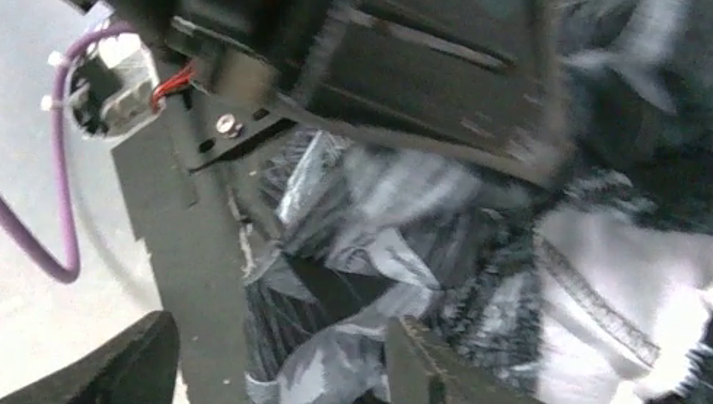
Input: the depth at the spot at pixel (56, 129)? Answer in a sentence.
Output: Relative to the camera, the spot at pixel (56, 129) sits at a depth of 392 millimeters.
Input: how far past the spot at pixel (107, 372) is the spot at pixel (582, 61), depth-wise
Answer in a sentence.
Output: Along the viewing axis, the spot at pixel (582, 61) lies beyond the spot at pixel (107, 372) by 117 millimeters.
Input: Depth check: is the spot at pixel (495, 215) in front of the spot at pixel (207, 136) from the camera's point of view? (yes/no)
Output: Yes.
Input: If I'm looking through this camera, how far away is the spot at pixel (451, 280)? Answer in a sentence.
Output: The z-distance from the camera to the spot at pixel (451, 280) is 207 millimeters.
Input: distance from the spot at pixel (582, 61) to the spot at pixel (56, 129)? Answer in a sentence.
Output: A string stretched from the spot at pixel (582, 61) to the spot at pixel (56, 129) would measure 318 millimeters.
